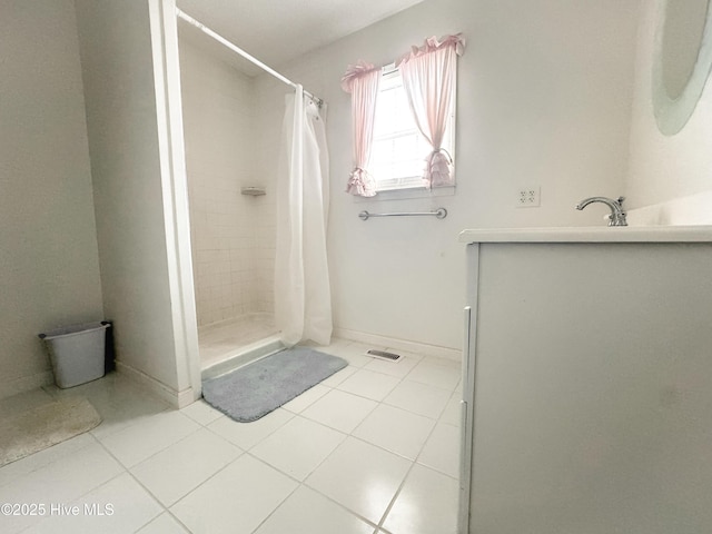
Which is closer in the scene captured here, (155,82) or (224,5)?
(155,82)

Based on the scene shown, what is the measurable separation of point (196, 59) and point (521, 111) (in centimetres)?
253

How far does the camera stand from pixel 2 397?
1.40 m

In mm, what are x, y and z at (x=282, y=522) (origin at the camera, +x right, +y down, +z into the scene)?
(-215, 742, 769)

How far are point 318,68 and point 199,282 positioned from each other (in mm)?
2040

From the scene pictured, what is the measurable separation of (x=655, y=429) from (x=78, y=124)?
2.80 metres

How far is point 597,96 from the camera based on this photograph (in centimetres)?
131

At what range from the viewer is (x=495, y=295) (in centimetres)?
62

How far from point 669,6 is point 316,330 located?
2331mm

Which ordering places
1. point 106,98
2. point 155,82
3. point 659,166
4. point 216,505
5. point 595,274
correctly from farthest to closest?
point 106,98 → point 155,82 → point 659,166 → point 216,505 → point 595,274

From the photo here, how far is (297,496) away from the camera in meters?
0.85

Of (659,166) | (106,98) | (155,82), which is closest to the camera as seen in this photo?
(659,166)

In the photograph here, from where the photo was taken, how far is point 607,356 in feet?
1.72

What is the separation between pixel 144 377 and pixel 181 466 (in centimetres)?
76

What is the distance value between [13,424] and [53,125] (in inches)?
62.4

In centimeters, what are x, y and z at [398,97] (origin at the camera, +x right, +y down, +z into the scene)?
(30, -120, 186)

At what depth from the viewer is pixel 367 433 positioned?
3.72 ft

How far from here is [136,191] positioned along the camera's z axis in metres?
1.38

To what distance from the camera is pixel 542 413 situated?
0.59 metres

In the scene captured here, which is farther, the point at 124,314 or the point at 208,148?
the point at 208,148

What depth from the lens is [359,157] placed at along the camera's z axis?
1.92m

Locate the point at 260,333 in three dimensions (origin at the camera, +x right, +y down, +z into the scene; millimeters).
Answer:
(-805, 560, 2238)

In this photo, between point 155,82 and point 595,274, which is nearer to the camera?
point 595,274
